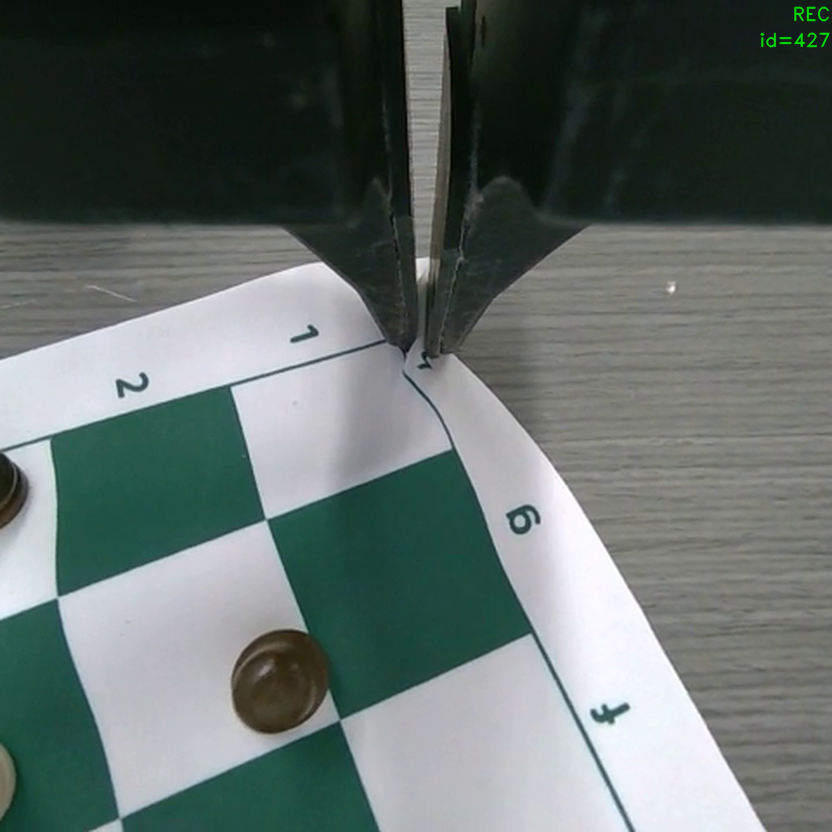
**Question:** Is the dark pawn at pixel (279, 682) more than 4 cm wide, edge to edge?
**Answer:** No

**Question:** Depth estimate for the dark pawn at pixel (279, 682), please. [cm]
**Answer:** 11.3

